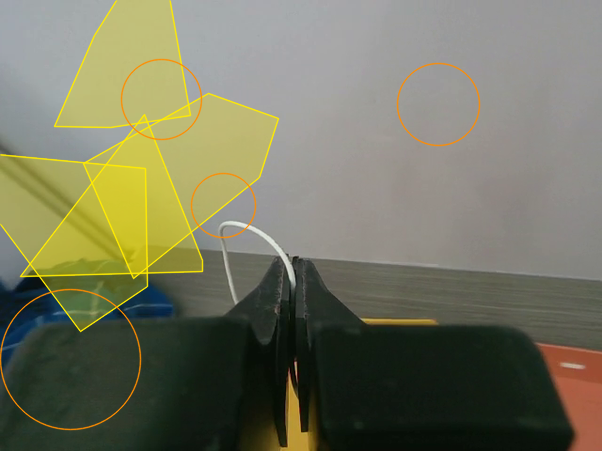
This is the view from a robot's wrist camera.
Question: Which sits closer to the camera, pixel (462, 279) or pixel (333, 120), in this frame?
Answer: pixel (333, 120)

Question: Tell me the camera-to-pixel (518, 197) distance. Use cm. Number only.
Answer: 29.8

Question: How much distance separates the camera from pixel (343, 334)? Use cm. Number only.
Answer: 3.4

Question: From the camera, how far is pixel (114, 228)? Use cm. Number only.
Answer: 61.1

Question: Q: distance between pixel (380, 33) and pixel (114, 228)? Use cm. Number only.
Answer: 54.3

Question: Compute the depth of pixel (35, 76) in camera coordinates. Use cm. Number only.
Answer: 35.6

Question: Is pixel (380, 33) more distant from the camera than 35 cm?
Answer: No

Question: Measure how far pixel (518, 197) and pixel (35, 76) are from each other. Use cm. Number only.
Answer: 45.7

